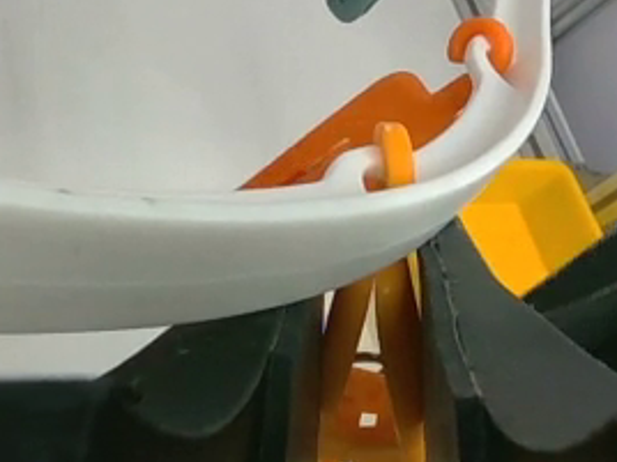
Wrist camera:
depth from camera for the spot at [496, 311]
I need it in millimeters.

The camera is 97 mm from the spot at [496, 311].

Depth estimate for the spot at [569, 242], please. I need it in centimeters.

Roughly 83.3 cm from the viewpoint.

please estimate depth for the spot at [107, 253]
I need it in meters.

It's 0.084 m away.

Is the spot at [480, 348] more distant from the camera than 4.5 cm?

Yes.

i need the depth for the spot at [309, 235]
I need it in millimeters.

I'd say 96 mm.

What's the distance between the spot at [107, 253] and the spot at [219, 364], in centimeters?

That's roughly 1.5 cm.

